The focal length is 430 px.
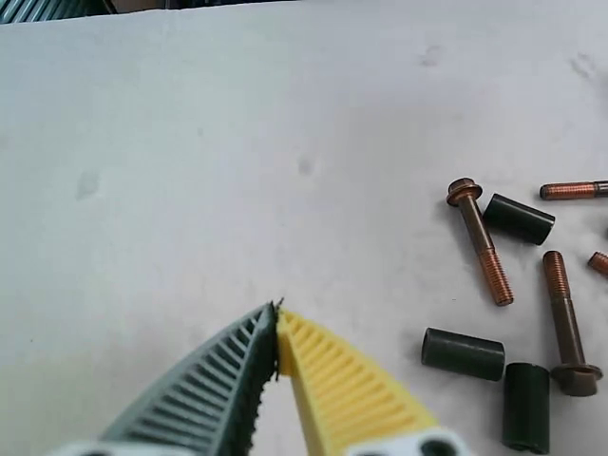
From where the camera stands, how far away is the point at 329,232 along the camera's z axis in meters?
0.253

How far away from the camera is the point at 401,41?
347 millimetres

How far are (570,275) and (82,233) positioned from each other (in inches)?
11.01

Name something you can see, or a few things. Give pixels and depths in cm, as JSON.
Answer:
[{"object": "loose bolts", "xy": [480, 242], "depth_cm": 23.3}]

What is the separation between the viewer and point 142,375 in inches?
8.41

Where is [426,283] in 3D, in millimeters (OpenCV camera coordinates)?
(65, 29, 231)

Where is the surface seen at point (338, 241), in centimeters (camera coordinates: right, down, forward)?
(2.0, 0.7, 24.9)

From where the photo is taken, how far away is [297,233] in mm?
253

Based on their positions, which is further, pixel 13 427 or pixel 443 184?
pixel 443 184

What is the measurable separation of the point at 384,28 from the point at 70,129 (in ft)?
0.846

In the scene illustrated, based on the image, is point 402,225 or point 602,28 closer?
point 402,225

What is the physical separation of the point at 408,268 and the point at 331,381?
148mm

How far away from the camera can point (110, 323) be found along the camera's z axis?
0.229m

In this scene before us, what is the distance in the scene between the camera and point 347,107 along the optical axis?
30.9 centimetres

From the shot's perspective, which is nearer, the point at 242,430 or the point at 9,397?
the point at 242,430

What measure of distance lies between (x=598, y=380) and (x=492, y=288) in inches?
2.36

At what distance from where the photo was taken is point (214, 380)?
94 millimetres

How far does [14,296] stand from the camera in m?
0.241
